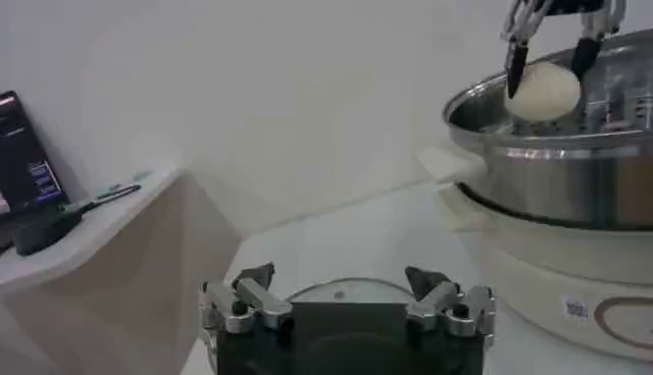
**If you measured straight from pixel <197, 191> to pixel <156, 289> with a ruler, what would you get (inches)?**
13.2 inches

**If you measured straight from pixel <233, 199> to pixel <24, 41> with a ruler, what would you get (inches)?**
20.5 inches

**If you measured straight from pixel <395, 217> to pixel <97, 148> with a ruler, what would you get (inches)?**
26.6 inches

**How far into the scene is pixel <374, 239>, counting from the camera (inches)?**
23.5 inches

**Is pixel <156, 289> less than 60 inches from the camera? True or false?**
true

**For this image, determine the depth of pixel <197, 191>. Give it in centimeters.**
77.7 centimeters

